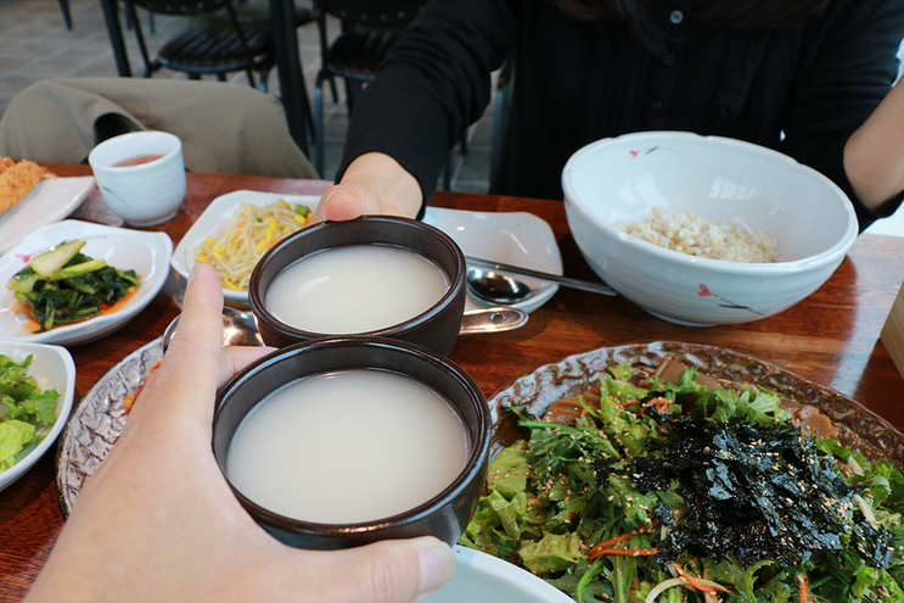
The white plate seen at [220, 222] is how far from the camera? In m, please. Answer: 0.529 m
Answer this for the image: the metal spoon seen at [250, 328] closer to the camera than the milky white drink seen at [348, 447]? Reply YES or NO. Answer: NO
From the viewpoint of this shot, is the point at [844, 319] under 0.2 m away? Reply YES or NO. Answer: NO
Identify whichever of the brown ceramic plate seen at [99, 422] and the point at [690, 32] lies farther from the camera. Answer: the point at [690, 32]
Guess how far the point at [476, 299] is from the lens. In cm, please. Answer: 44.4 cm
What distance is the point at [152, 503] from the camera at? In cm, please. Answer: 20.3 cm
